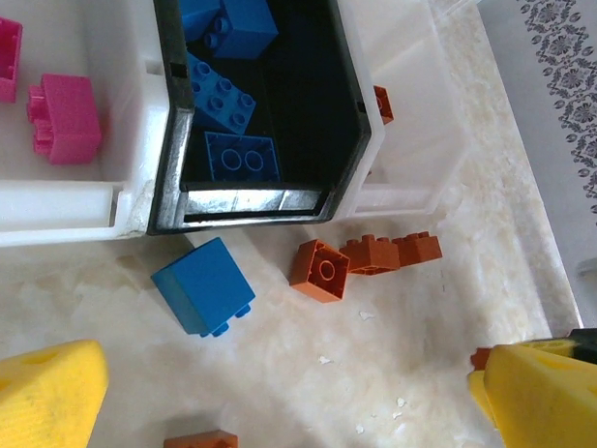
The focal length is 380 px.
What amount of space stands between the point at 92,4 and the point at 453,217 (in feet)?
1.196

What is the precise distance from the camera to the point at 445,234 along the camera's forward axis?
392 mm

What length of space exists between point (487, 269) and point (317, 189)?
0.284 m

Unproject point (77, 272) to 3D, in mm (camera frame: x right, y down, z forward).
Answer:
(-108, 24, 184)

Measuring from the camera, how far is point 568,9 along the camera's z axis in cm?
60.5

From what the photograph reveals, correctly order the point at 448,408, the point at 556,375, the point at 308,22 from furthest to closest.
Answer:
the point at 448,408 → the point at 308,22 → the point at 556,375

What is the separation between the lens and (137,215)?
6.65 inches

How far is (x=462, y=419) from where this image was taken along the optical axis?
0.331 metres

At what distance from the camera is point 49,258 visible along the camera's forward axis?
0.584 ft

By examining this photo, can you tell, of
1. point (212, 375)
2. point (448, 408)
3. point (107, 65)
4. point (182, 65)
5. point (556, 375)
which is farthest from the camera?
point (448, 408)

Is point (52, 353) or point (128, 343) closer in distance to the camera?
point (52, 353)

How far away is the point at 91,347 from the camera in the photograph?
88mm

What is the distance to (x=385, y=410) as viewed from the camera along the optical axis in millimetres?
281

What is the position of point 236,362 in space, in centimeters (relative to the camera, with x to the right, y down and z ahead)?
(-3.6, 8.1, 22.1)

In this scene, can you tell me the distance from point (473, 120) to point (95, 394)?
0.533 m

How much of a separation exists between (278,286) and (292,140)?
0.331 ft

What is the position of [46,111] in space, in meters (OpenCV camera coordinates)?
(-0.113, -0.050, 0.167)

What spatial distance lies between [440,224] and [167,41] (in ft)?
1.045

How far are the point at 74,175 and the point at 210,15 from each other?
0.132m

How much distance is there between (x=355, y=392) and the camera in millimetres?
268

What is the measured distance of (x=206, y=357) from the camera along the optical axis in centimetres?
21.1

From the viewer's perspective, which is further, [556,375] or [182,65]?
[182,65]
